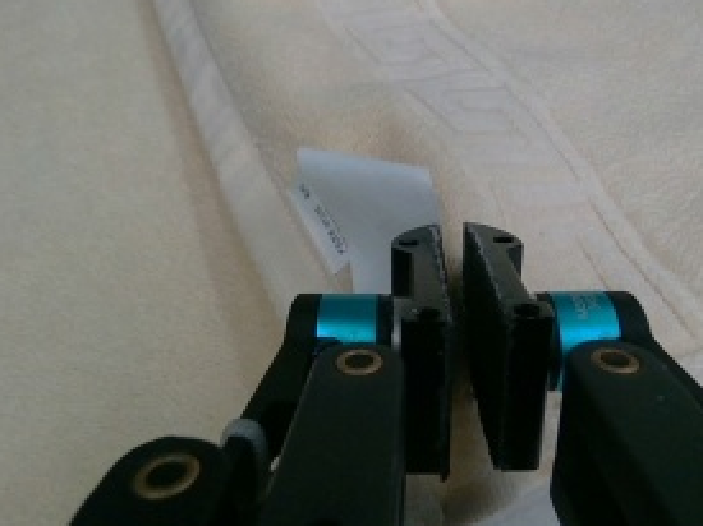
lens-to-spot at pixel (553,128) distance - 6.9 inches
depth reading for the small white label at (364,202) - 5.4 inches
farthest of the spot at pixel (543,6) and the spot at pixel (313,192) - The spot at pixel (543,6)
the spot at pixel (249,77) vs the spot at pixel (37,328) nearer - The spot at pixel (37,328)
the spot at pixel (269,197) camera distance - 6.1 inches
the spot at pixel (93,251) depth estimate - 6.4 inches
